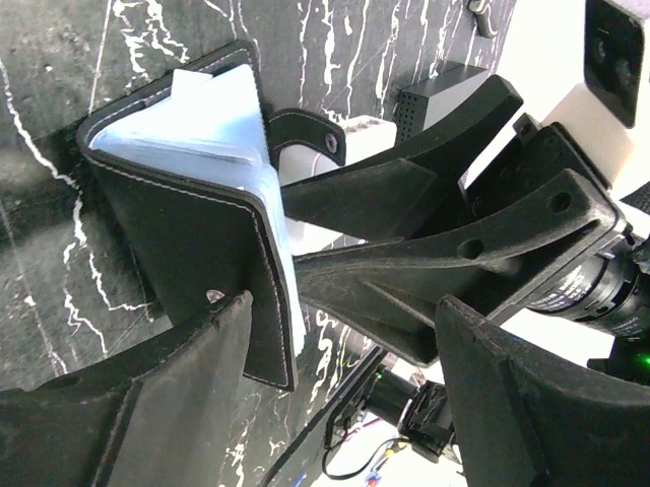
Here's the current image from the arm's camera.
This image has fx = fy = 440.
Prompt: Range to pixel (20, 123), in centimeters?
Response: 13 cm, roughly.

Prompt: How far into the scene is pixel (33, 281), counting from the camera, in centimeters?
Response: The depth is 15 cm.

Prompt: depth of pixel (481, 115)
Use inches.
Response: Around 7 in.

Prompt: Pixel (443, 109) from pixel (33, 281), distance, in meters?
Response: I get 0.32 m.

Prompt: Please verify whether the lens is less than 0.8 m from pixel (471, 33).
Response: Yep

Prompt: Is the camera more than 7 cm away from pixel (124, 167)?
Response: Yep

